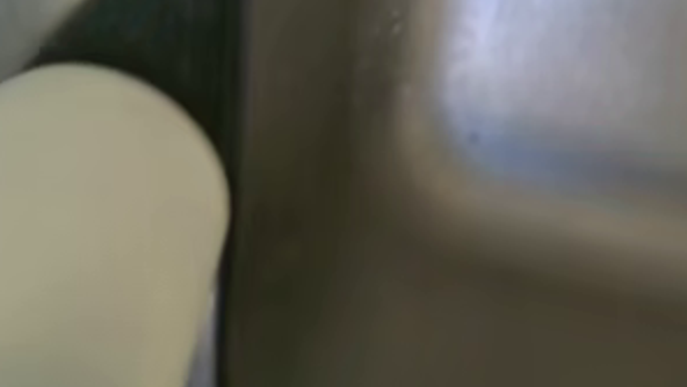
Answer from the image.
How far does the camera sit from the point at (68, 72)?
137mm

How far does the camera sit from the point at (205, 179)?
133mm

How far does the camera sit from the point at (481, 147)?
153mm

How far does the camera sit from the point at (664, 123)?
145mm

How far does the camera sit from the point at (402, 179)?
158mm

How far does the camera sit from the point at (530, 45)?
139mm

